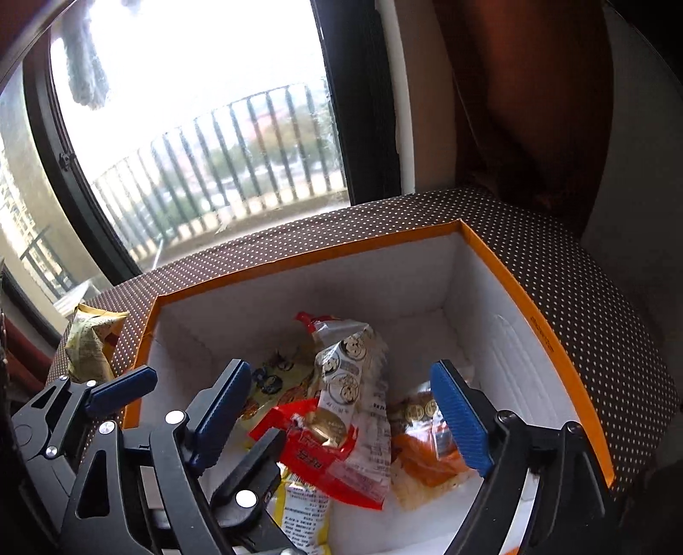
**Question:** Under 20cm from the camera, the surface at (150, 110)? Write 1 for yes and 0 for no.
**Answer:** 0

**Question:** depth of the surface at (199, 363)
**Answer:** 0.238m

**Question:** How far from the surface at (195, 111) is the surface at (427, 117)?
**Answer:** 0.490m

